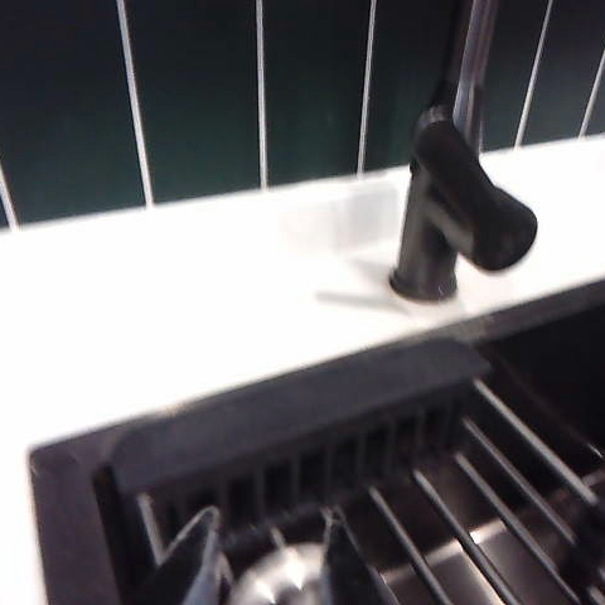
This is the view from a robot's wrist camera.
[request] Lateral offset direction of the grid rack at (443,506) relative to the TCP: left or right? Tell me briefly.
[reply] Pretty sure it's right.
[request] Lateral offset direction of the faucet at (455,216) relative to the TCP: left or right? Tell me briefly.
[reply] Pretty sure it's right.
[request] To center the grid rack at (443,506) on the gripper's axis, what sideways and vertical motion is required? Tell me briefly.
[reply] You'd move 7.5 cm to the right and 18.7 cm down.
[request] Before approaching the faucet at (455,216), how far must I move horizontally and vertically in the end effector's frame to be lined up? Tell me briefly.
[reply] It's 8.0 cm to the right and 3.6 cm down.
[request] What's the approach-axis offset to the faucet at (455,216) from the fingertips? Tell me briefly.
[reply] Around 25.0 cm to go.
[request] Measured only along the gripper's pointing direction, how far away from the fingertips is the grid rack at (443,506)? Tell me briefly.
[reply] 17.3 cm along the approach axis.
